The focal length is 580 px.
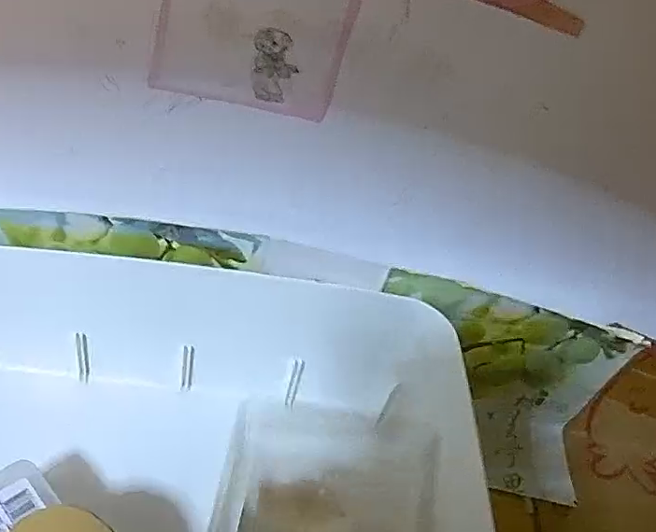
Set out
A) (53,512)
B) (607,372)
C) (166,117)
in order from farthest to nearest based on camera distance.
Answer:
(607,372), (166,117), (53,512)

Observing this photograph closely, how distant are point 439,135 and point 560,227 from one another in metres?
0.076

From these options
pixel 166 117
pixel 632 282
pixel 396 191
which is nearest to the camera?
pixel 166 117

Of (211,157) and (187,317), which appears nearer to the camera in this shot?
(211,157)

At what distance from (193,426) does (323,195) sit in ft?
0.474

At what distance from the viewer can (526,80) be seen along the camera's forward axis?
0.219m

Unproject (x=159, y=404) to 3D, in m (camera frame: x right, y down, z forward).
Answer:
(-0.094, 0.075, 0.303)

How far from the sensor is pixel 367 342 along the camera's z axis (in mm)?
298

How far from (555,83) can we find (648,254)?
10.9 cm

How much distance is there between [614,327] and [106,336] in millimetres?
277

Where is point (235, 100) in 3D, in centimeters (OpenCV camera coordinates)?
(-3.6, -7.0, 22.9)

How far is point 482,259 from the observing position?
27.4 centimetres

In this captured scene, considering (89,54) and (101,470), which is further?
(101,470)

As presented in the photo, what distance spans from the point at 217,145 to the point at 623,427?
0.319m

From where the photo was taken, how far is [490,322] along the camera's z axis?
11.65 inches

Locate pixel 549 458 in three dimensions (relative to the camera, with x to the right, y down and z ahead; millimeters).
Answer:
(146, 119, 338)

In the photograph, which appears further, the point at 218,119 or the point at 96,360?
the point at 96,360

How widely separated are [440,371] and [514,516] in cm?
11.5

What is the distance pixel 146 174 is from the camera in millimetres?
248

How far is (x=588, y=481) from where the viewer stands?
1.093 feet

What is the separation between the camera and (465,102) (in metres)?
0.227

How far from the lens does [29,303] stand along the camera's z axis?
10.68 inches

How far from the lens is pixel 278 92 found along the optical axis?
0.227 meters
